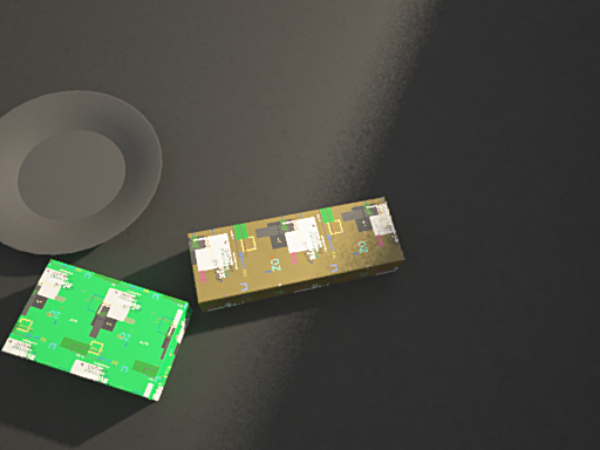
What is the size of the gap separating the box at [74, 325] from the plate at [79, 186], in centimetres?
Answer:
Roughly 1.1 centimetres
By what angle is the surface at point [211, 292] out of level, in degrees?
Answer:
Roughly 1 degree
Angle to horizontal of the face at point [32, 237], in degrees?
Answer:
Roughly 22 degrees
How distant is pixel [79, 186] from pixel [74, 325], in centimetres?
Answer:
Roughly 15.8 centimetres
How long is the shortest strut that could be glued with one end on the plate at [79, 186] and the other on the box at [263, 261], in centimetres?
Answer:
Roughly 5.7 centimetres
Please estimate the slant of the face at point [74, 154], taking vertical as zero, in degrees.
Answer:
Roughly 90 degrees
